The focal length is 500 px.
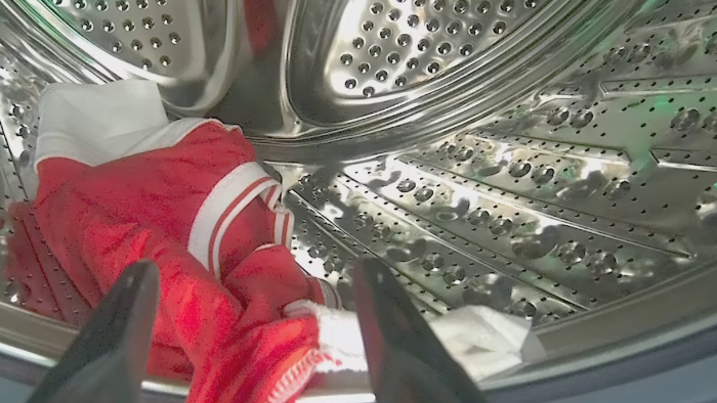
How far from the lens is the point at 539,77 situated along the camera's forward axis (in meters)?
0.38

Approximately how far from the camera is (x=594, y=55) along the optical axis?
0.36 m

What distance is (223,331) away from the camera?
16.1 cm

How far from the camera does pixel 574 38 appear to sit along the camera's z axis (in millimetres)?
371

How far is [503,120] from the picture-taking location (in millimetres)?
381

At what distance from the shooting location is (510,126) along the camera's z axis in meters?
0.38

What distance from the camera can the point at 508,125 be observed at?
37.6 centimetres

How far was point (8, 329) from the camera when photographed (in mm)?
148
